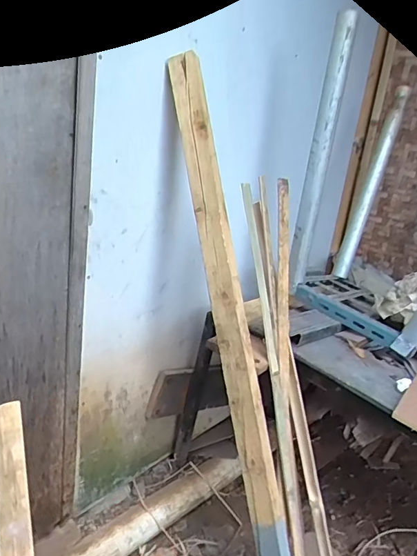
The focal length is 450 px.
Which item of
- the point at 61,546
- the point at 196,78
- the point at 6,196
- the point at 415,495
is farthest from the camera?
the point at 415,495

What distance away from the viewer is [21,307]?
2.705 feet

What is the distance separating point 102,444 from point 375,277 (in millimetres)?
1159

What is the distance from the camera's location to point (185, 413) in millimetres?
1274

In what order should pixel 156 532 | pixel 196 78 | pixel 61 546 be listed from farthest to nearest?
pixel 156 532 > pixel 61 546 > pixel 196 78

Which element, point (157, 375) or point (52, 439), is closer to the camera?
point (52, 439)

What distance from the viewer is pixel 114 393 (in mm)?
1067

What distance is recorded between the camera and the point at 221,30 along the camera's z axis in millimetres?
1127

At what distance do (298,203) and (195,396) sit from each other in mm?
594

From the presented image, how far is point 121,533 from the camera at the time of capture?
107.0cm

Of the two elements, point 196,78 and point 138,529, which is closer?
point 196,78

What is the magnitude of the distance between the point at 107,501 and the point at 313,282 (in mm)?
823

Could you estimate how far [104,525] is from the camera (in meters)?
1.088

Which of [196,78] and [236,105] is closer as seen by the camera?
[196,78]

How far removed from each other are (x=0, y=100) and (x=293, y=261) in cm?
79.1

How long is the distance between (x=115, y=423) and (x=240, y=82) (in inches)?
36.14

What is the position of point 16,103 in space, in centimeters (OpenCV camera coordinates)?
(-30.7, -28.0, 72.6)

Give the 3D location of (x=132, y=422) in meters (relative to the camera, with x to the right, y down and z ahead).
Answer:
(-0.195, 0.372, 1.159)

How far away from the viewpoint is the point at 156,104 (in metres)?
0.933

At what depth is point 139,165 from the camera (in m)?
0.940

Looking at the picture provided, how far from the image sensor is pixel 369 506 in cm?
137.5

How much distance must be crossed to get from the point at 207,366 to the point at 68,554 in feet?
1.747

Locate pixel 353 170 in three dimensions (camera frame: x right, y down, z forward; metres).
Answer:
(0.585, -0.431, 1.806)
